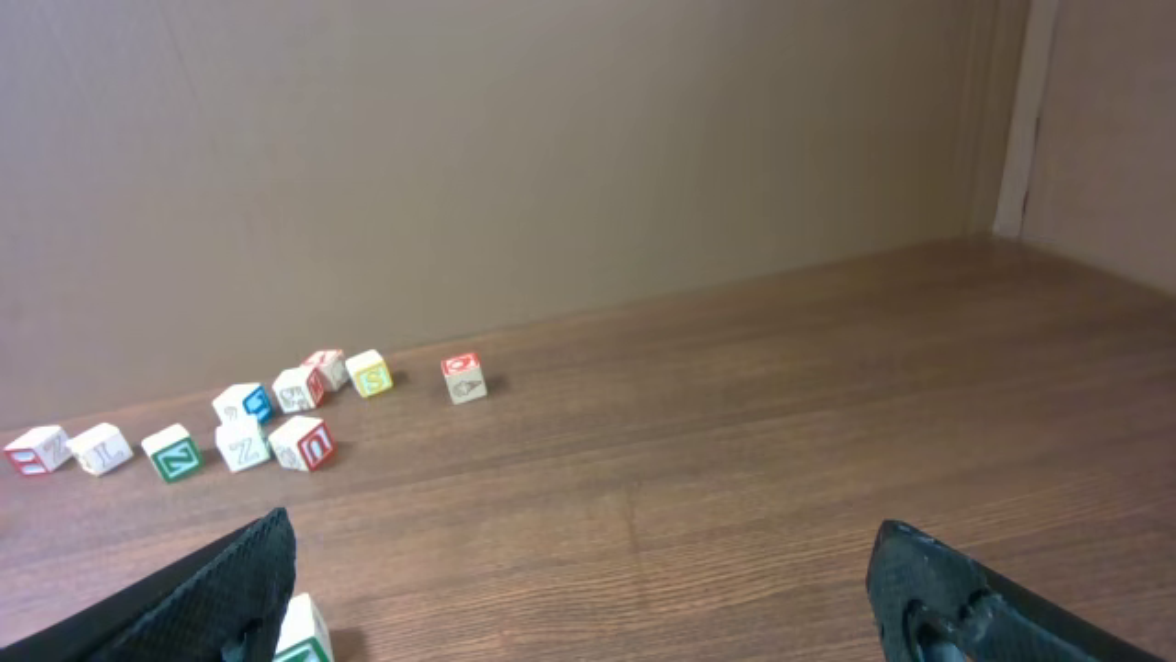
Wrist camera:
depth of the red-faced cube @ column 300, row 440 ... 18 in
